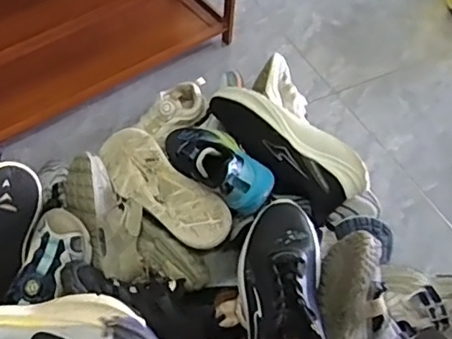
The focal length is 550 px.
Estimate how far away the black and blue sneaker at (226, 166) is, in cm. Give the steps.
Edges: (173, 130), (268, 200)
True size across the view ≈ 19.6 cm
Size in pixels = √((268 - 173)² + (200 - 130)²) = 118 px
Distance from the camera = focal length × true size / size in pixels = 550 × 19.6 / 118 = 91.4 cm
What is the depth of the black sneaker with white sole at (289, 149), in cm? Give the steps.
Edges: (214, 94), (350, 199)
True size across the view ≈ 28.1 cm
Size in pixels = √((350 - 214)² + (199 - 94)²) = 172 px
Distance from the camera = focal length × true size / size in pixels = 550 × 28.1 / 172 = 89.9 cm
